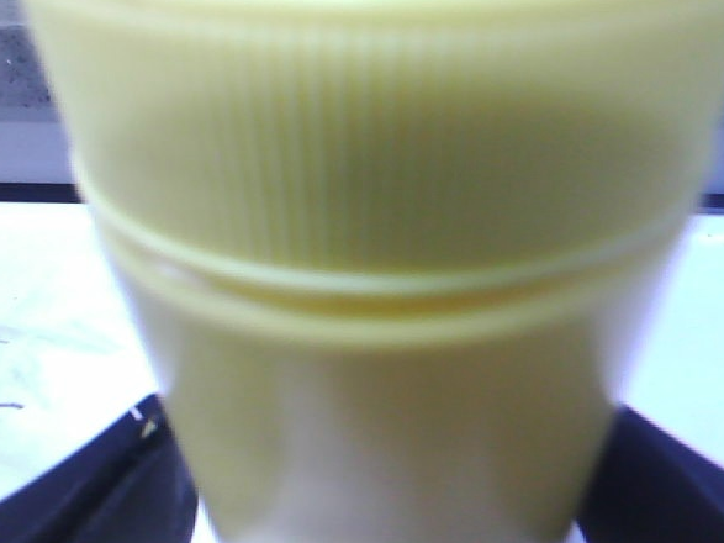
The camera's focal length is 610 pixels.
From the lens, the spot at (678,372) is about 22.8 centimetres away.
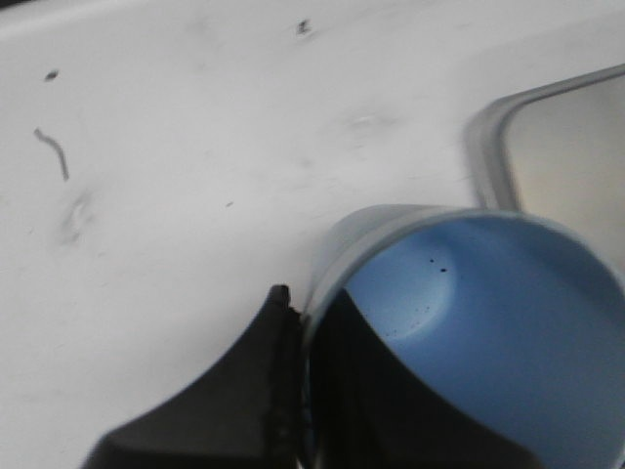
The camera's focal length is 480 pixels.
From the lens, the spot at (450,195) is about 27.3 centimetres away.
